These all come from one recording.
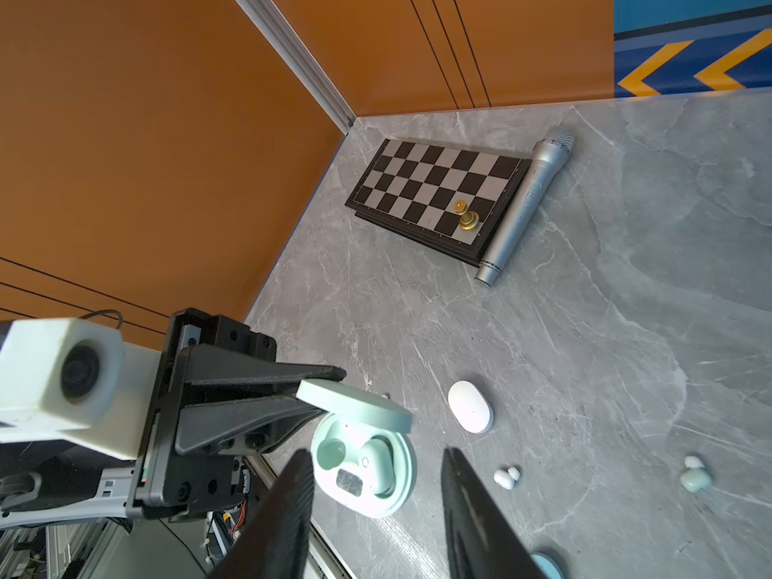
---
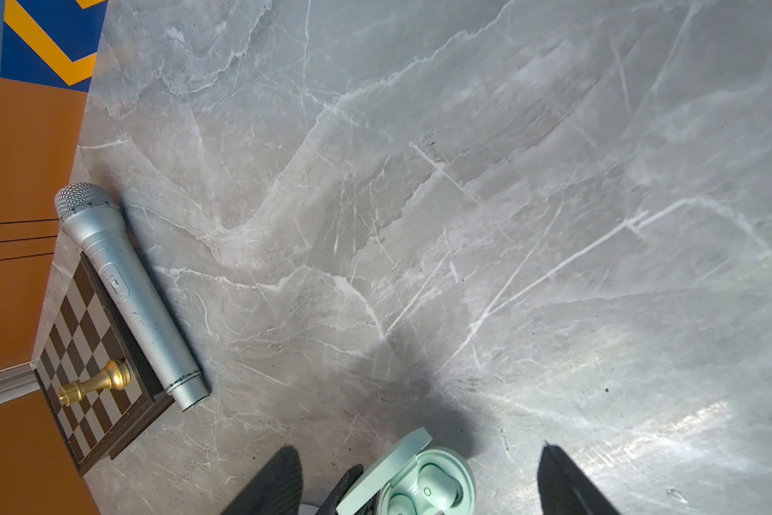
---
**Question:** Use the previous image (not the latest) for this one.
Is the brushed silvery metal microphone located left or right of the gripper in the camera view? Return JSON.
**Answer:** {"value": "right"}

